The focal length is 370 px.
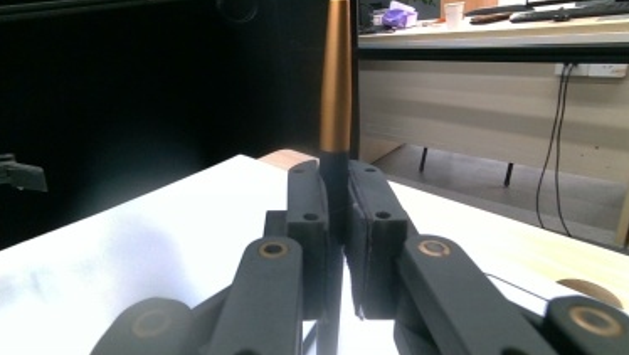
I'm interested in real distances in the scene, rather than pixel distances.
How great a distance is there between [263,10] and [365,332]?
155.5 centimetres

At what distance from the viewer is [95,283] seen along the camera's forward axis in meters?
0.395

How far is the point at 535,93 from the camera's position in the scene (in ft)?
4.170

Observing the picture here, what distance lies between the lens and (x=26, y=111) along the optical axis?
1.065 meters

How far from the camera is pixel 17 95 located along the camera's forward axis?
1042mm

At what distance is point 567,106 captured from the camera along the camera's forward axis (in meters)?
1.227

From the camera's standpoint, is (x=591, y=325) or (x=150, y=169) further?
(x=150, y=169)

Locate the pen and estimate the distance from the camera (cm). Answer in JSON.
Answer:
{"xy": [335, 69], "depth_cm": 8.8}

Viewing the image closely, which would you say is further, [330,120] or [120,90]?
[120,90]

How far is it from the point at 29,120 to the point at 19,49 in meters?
0.208

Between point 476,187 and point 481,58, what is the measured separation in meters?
0.922

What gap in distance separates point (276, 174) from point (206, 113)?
3.434 feet

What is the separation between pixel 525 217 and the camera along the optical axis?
151.1 centimetres

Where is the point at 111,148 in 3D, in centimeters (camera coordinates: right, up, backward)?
(-72.1, 10.2, -126.3)

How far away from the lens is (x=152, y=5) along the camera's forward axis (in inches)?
50.79

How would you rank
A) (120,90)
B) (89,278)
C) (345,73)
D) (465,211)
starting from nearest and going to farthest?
(345,73) → (89,278) → (465,211) → (120,90)

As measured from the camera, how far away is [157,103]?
4.469 feet

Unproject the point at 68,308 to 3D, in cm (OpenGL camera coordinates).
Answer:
(-25.2, -13.4, -36.3)
